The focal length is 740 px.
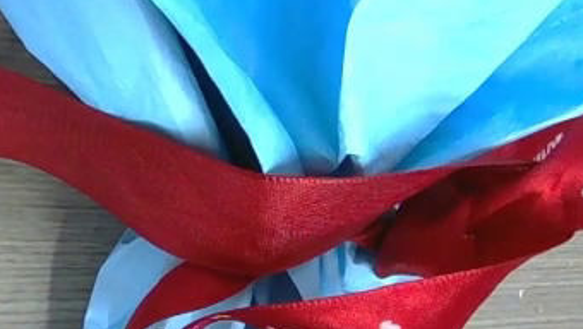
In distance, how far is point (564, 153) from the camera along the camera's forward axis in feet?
0.565

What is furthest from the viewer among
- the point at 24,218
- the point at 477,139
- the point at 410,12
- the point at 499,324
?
the point at 499,324

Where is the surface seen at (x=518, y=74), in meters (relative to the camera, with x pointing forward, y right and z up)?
(0.170, 0.047, 0.018)

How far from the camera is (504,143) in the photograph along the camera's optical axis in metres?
0.162

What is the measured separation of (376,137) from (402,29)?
0.020m

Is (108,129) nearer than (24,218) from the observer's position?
Yes

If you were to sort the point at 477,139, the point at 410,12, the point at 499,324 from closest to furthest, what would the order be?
the point at 410,12 < the point at 477,139 < the point at 499,324

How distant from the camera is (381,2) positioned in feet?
0.436

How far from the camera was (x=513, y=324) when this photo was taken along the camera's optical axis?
30.0cm

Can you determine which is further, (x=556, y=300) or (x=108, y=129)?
(x=556, y=300)

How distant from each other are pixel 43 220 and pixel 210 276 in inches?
2.44

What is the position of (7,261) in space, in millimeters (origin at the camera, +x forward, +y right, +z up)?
(187, -75, -25)

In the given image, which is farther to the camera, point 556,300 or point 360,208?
point 556,300

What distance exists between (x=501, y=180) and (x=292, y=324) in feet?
0.191

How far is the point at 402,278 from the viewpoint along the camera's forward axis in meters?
0.158

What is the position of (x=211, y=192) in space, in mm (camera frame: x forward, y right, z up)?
(142, -16, -6)

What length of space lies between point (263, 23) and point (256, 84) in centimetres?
1.2

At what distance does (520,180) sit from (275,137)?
0.196ft

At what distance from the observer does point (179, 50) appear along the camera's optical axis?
5.61 inches

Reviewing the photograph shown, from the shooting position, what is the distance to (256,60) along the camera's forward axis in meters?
0.145

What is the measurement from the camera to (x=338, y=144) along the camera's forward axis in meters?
0.142

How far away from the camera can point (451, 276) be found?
15.2 centimetres

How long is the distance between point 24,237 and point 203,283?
64 mm
